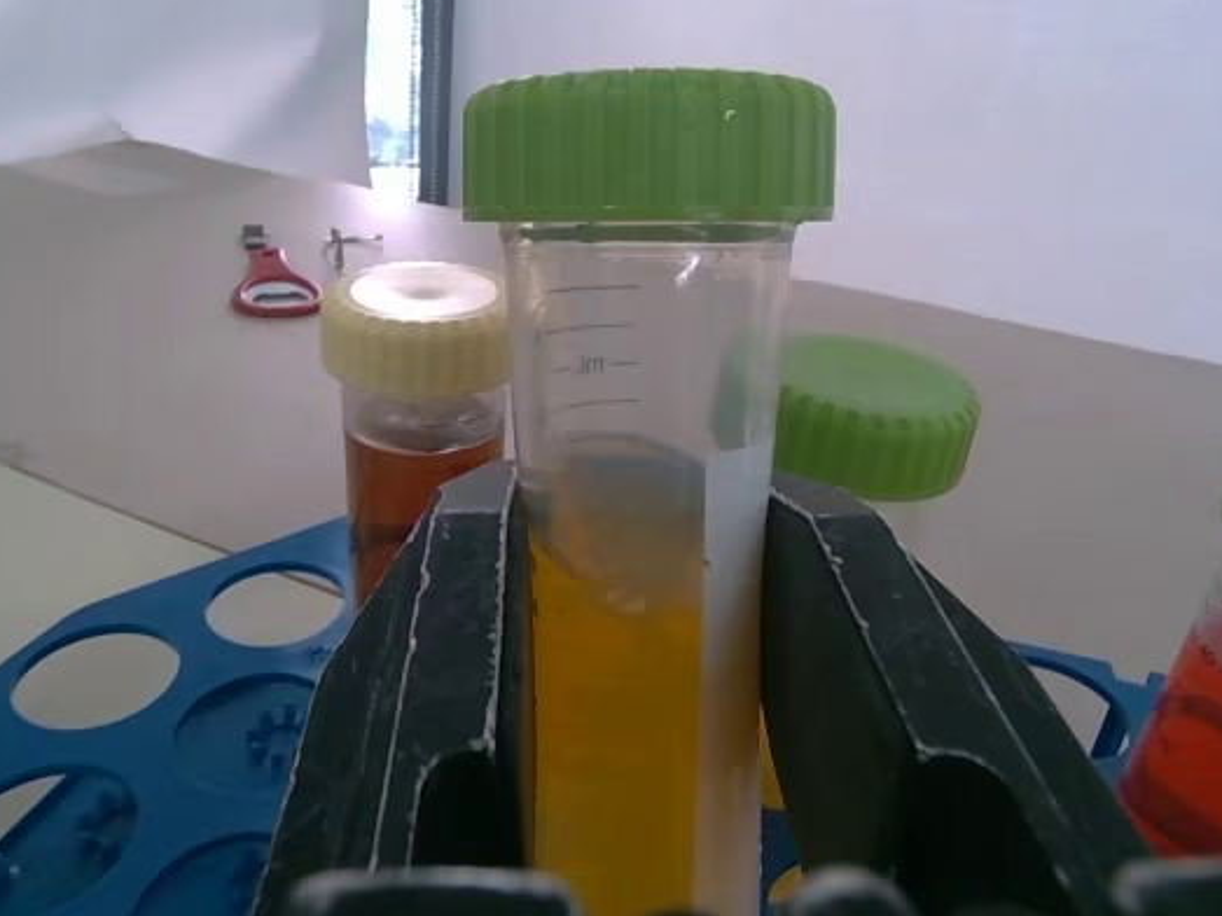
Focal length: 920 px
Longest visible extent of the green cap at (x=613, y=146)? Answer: 0.032 m
